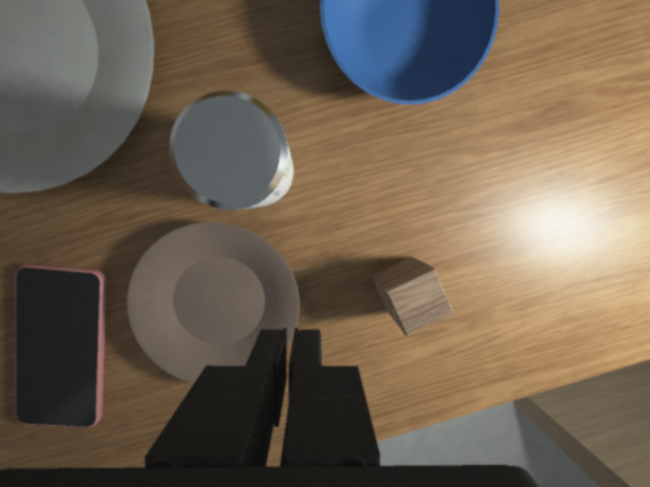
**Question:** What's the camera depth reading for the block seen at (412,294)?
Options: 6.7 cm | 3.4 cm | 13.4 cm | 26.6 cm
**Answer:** 26.6 cm

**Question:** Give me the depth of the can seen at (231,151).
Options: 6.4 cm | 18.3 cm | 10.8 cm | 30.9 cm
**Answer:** 18.3 cm

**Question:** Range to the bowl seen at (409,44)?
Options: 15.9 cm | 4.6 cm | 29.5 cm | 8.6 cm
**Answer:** 29.5 cm

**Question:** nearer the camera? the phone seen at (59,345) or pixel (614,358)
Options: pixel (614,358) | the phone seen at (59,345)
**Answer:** the phone seen at (59,345)

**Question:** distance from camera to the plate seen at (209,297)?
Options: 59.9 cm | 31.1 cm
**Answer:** 31.1 cm

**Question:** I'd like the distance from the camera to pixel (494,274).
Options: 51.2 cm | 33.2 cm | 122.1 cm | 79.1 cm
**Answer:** 33.2 cm

